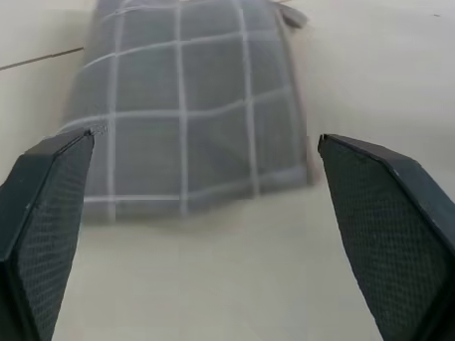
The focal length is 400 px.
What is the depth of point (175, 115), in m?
0.191
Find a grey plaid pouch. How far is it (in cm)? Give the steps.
Position in the image: (184, 92)
Endpoints: (71, 100), (297, 94)
Apparent size = sqrt((297 - 71)**2 + (100 - 94)**2) = 226 px
Real size ~ 11.4 cm
Depth = focal length * real size / apparent size = 400 * 11.4 / 226 = 20.2 cm
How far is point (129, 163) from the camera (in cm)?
18.0
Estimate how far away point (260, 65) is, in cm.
20.1
